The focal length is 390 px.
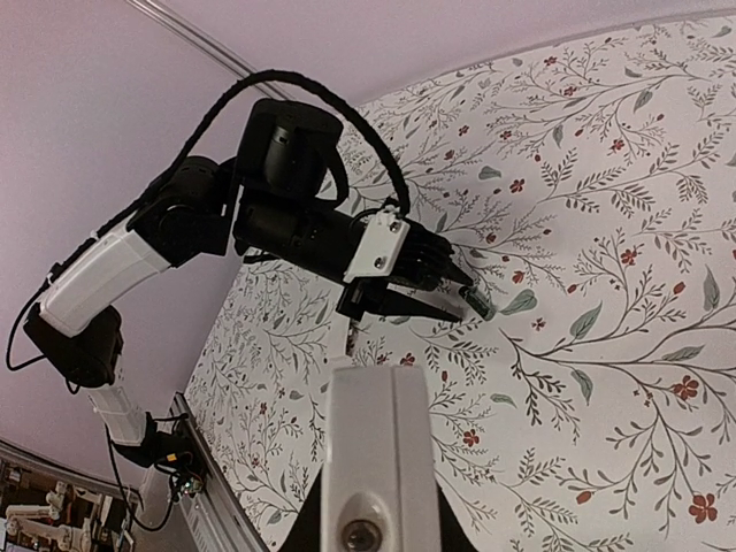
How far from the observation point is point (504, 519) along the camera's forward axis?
0.746 feet

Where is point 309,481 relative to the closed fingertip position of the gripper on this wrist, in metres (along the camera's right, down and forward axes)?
(-0.066, 0.170, 0.288)

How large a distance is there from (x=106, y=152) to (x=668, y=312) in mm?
915

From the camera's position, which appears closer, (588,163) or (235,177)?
(235,177)

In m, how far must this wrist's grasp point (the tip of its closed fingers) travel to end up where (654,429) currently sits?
0.201

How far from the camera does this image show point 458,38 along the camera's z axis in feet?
1.659

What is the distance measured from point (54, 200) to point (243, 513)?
0.683 metres

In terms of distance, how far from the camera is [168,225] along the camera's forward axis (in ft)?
0.882

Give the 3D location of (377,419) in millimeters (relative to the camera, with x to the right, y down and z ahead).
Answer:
(1, 27, 69)

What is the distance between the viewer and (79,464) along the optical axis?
66.6 centimetres

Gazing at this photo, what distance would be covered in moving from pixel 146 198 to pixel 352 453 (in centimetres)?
30.5

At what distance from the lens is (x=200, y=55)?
2.465 ft

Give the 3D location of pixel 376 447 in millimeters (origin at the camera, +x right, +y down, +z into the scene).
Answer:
(1, 31, 66)

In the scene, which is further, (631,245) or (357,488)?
(631,245)

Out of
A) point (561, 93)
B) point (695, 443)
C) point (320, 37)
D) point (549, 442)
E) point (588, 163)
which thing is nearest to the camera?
point (695, 443)

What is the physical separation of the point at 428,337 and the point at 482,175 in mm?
183

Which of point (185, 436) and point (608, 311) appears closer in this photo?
point (608, 311)

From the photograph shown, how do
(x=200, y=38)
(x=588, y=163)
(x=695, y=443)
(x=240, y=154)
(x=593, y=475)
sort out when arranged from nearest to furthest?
(x=695, y=443), (x=593, y=475), (x=240, y=154), (x=588, y=163), (x=200, y=38)

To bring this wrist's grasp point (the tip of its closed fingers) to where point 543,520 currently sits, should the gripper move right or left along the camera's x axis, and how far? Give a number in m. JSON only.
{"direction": "right", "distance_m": 0.114}

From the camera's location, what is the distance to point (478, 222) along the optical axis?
37.7 cm

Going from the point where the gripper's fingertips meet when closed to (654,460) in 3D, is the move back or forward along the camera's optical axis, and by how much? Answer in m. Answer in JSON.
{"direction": "forward", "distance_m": 0.083}

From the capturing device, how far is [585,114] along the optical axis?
32.9 centimetres

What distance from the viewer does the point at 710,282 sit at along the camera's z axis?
0.631ft

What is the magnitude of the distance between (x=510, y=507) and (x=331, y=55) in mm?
745

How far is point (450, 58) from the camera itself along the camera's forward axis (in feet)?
1.806

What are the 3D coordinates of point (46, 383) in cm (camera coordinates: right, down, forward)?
(-69.5, 23.3, 62.3)
